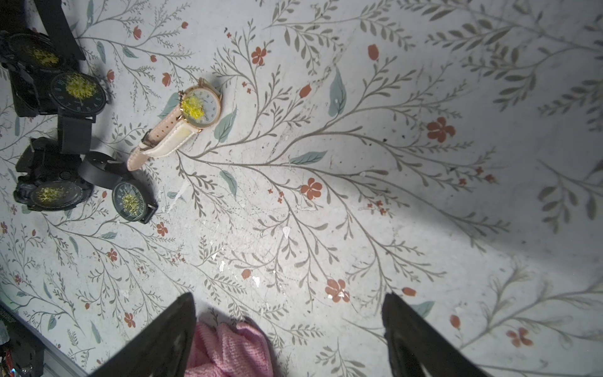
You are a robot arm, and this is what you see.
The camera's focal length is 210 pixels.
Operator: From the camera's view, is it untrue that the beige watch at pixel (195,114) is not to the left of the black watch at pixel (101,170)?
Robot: No
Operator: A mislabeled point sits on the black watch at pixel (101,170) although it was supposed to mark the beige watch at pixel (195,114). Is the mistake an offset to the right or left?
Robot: Left
